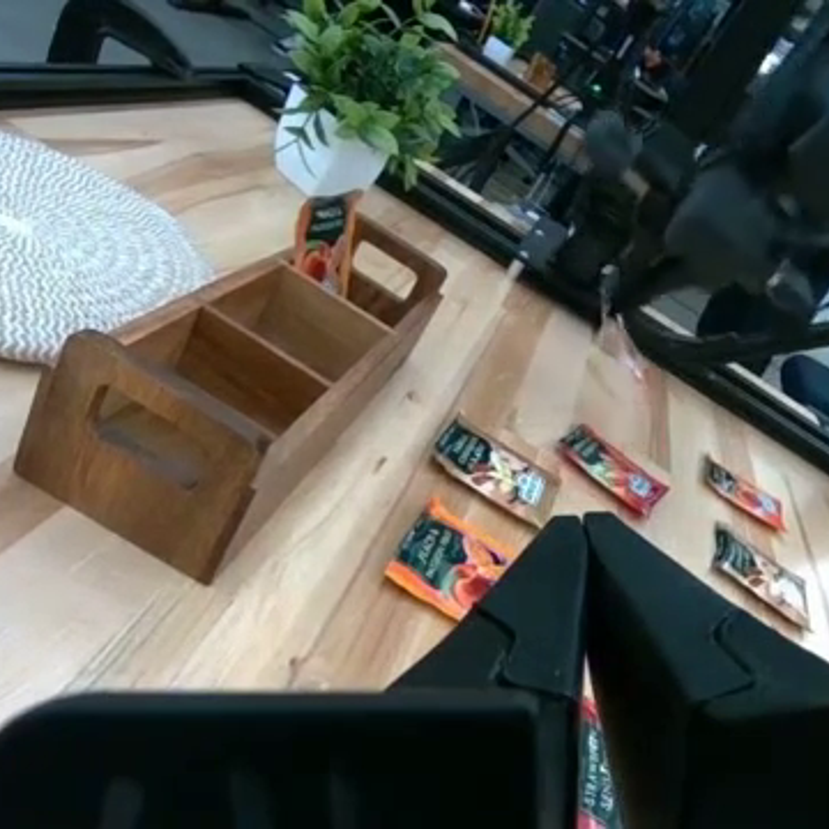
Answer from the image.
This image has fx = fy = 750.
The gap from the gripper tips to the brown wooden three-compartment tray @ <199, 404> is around seventeen centimetres.
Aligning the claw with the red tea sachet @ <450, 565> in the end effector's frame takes four centimetres to the left and twelve centimetres down.
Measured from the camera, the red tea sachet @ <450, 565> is thirty-four centimetres away.
